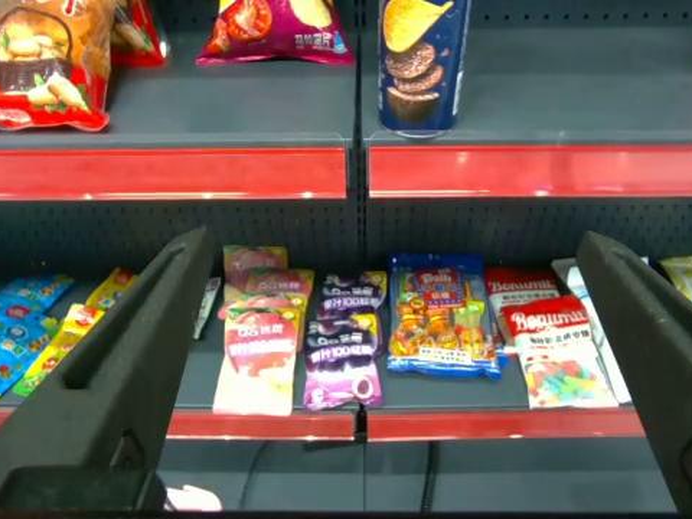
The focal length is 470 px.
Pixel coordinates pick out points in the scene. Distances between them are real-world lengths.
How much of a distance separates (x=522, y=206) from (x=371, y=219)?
0.826ft

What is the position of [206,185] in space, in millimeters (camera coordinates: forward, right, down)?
(383, -111, -59)

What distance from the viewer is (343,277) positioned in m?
0.813

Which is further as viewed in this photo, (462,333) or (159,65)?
(462,333)

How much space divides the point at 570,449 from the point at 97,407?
1113mm

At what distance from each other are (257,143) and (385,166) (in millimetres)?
103

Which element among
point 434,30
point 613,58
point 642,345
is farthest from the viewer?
point 613,58

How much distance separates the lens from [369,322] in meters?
0.733

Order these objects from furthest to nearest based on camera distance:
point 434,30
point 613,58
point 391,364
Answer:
point 391,364, point 613,58, point 434,30

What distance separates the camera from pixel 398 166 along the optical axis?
368 mm

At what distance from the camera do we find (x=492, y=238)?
2.666 feet

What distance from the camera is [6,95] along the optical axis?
0.399 m

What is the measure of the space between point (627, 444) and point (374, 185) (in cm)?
99.0

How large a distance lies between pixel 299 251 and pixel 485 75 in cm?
46.6

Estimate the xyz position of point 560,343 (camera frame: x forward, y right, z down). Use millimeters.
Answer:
(668, 315, 124)

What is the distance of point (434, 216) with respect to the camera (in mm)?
781

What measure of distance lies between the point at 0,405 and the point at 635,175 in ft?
2.743

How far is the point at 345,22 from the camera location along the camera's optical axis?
576 mm

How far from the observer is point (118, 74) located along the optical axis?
0.503 m

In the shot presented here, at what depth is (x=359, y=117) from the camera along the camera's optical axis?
0.418 metres

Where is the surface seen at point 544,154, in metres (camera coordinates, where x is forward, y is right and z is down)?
(0.358, 0.155, -0.081)

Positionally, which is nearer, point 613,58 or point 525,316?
point 613,58

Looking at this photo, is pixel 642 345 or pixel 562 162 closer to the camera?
pixel 642 345
